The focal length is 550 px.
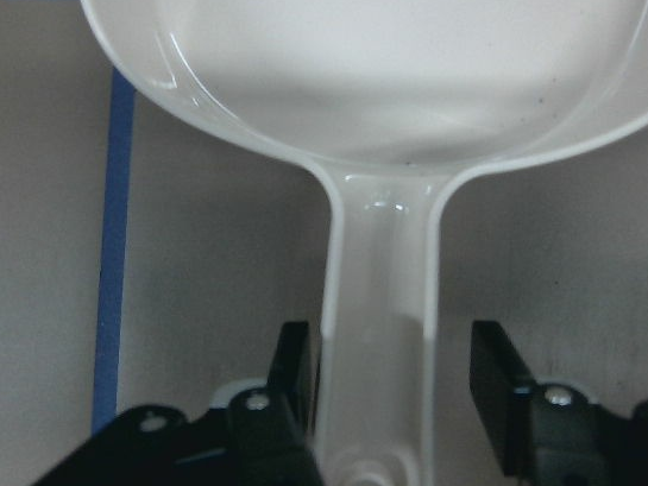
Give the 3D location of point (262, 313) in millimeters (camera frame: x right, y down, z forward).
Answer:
(-25, 28, 222)

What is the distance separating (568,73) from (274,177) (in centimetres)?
12.2

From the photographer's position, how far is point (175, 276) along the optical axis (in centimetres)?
22.7

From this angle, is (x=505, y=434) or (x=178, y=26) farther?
(x=178, y=26)

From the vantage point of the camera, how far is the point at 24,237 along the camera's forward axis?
9.25 inches

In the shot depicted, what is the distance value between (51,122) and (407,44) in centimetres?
15.4

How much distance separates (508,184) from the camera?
0.723 feet

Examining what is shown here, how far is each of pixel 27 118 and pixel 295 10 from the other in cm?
12.6

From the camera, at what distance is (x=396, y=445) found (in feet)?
0.486

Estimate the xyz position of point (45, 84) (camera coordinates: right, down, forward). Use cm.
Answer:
(-12.1, -6.9, 24.3)

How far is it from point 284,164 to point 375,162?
4.0 centimetres

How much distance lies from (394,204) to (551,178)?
0.095 m

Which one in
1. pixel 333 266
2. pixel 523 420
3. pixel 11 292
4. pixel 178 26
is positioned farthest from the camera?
pixel 11 292

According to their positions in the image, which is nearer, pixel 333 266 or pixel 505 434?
pixel 505 434

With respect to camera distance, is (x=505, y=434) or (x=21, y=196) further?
(x=21, y=196)

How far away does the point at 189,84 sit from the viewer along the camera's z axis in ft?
0.678

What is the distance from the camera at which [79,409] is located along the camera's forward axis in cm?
22.4

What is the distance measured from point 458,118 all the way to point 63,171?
0.165m

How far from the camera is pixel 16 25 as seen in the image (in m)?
0.248

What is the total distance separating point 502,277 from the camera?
21.6 cm

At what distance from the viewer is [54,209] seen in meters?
0.235

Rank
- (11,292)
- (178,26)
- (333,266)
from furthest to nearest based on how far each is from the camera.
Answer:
(11,292), (178,26), (333,266)

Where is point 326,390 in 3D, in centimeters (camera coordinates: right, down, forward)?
(0.1, 4.0, 14.9)
